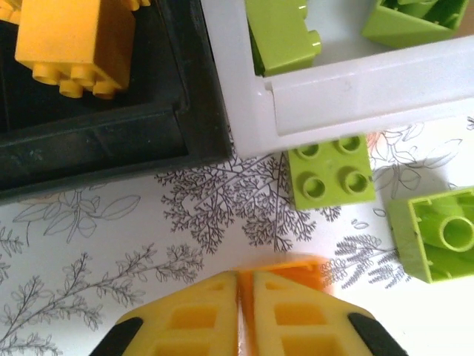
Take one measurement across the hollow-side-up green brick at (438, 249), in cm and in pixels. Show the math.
Physical size ~ 3.1 cm
Edge pixels: (429, 196), (444, 280)
Apparent size = sqrt((444 - 429)**2 + (280 - 196)**2) = 85 px
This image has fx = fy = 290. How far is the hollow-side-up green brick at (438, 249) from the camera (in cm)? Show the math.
Distance = focal length * physical size / apparent size = 290 * 3.1 / 85 = 10.6 cm
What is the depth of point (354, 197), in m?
0.112
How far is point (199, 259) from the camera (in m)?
0.133
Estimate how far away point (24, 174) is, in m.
0.105
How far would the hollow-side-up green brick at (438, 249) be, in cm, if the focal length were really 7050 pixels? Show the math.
Distance = focal length * physical size / apparent size = 7050 * 3.1 / 85 = 257.1 cm
